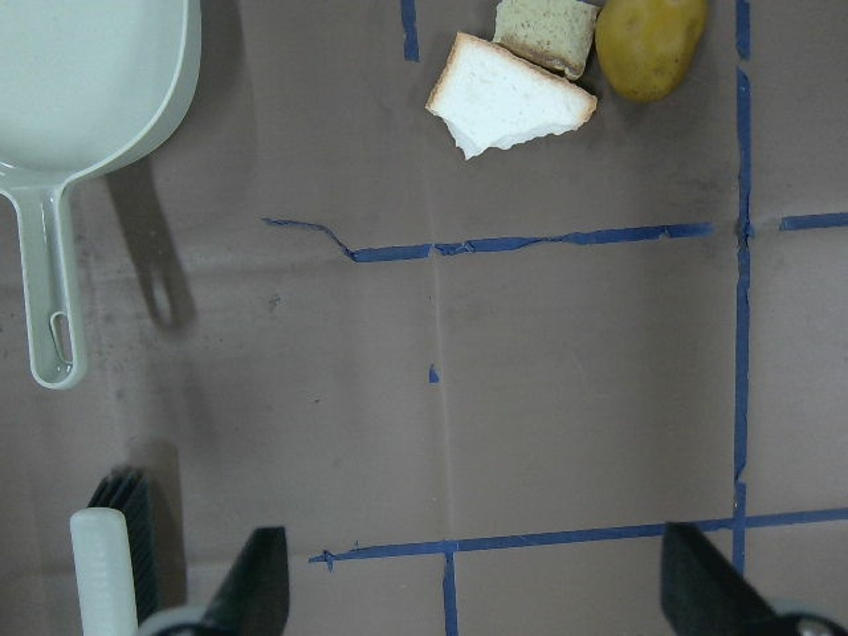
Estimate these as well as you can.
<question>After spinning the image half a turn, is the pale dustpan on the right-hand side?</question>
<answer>yes</answer>
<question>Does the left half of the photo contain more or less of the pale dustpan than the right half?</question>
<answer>more</answer>
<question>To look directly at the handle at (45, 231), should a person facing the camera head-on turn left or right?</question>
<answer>right</answer>
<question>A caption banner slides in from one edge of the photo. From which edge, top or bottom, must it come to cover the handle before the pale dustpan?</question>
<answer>bottom</answer>
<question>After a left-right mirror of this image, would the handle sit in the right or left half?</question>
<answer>right</answer>
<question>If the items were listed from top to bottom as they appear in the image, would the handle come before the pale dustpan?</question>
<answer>no</answer>
